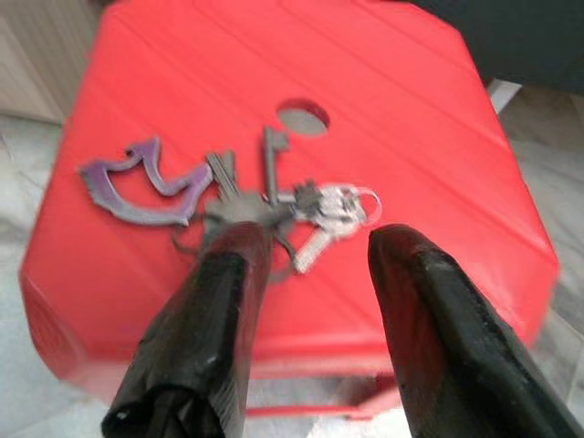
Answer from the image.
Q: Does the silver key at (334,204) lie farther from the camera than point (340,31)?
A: nope
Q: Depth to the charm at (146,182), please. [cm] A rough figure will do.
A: The charm at (146,182) sits about 18cm away.
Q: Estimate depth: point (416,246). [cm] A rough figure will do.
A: 8cm from the camera.
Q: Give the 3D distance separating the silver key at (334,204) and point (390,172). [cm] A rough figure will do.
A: The distance is about 4cm.
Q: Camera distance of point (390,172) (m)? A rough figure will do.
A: Point (390,172) sits about 0.20m away.
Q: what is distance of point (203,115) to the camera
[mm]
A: It's roughly 207mm from the lens.
